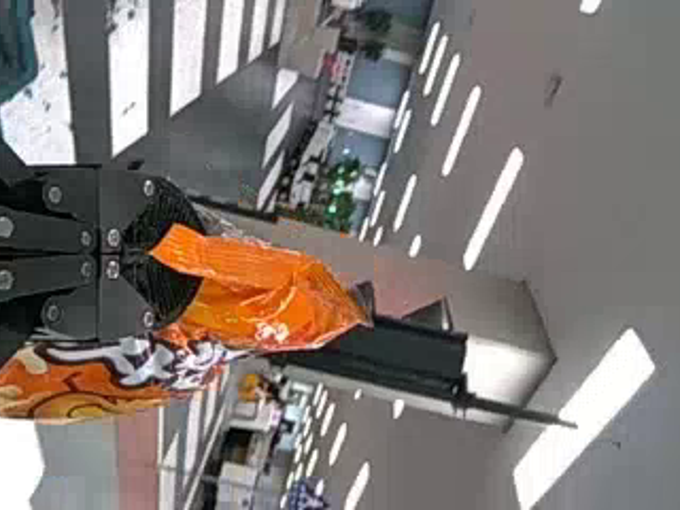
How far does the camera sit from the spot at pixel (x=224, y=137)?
4.46 m, roughly.
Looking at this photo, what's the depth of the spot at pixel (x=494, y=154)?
Estimated at 4.71 m.
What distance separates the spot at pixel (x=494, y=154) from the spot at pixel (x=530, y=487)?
Around 3.22 m.
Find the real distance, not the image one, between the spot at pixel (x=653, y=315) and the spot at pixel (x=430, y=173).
Best guess: 5.73 m.
